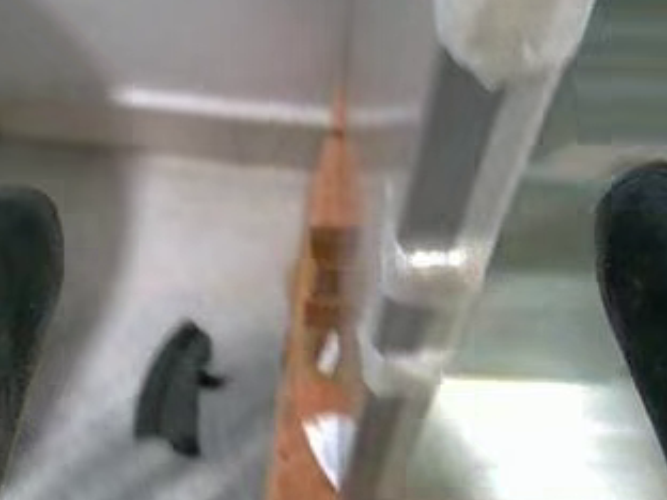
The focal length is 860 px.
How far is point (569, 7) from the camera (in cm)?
19.4
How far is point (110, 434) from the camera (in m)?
0.812
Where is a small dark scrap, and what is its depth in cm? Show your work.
Location: (167, 404)
Opposite edges: (164, 439), (201, 330)
Size in the image = sqrt((201 - 164)^2 + (439 - 330)^2) = 115 px
Actual size ≈ 11.0 cm
Distance = focal length * actual size / size in the image = 860 * 11.0 / 115 = 82.3 cm
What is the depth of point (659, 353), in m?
0.084
